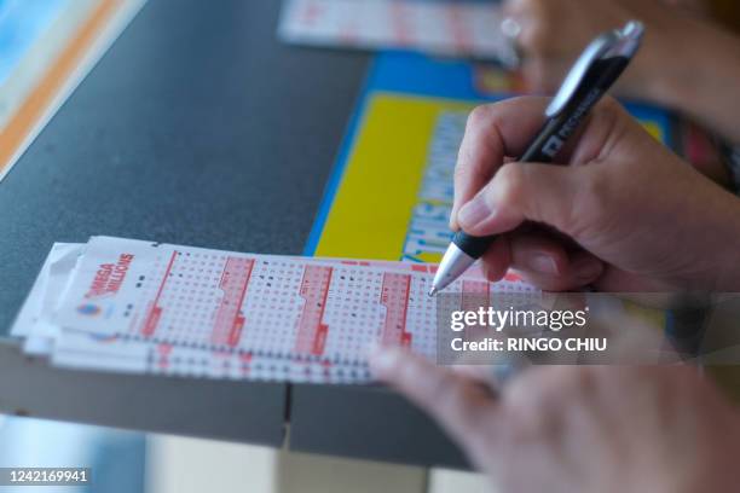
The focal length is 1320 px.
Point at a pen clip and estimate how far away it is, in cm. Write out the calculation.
Location: (594, 54)
Opposite edges: (545, 110), (639, 22)
Apparent size = √((639 − 545)² + (110 − 22)²) = 129 px
Physical size ≈ 4.8 cm
Depth = focal length × physical size / apparent size = 1320 × 4.8 / 129 = 49.1 cm
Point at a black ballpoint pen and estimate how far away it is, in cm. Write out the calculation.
Location: (555, 129)
Opposite edges: (432, 294), (635, 21)
Apparent size = √((635 − 432)² + (294 − 21)²) = 340 px
Physical size ≈ 13.0 cm
Depth = focal length × physical size / apparent size = 1320 × 13.0 / 340 = 50.5 cm
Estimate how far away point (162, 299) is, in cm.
50.2
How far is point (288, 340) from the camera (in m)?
0.489
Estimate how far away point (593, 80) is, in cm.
49.9
